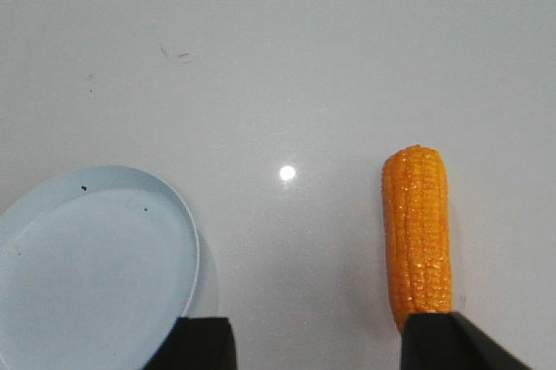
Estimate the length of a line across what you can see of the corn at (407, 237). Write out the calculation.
True span ≈ 3.9 cm
Edge pixels: (385, 239), (448, 236)
Span in the image = √((448 − 385)² + (239 − 236)²) = 63 px
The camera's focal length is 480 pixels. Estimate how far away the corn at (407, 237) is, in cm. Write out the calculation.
Depth = focal length × true span / span in the image = 480 × 3.9 / 63 = 29.7 cm
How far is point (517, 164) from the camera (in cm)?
35.4
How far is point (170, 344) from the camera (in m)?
0.100
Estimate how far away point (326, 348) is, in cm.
32.1
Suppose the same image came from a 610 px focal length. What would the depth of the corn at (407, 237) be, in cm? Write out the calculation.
Depth = focal length × true span / span in the image = 610 × 3.9 / 63 = 37.8 cm
